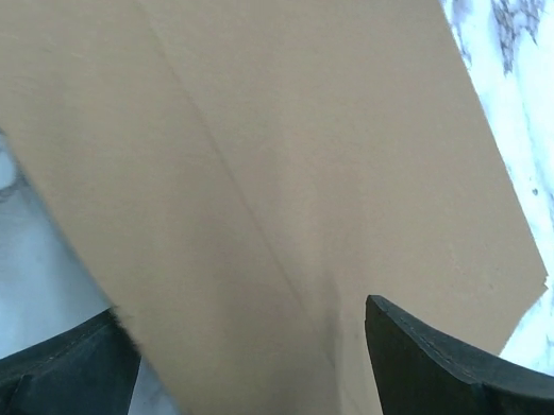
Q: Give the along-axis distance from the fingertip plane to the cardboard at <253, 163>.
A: approximately 5.0 cm
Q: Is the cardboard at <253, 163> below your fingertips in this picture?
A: no
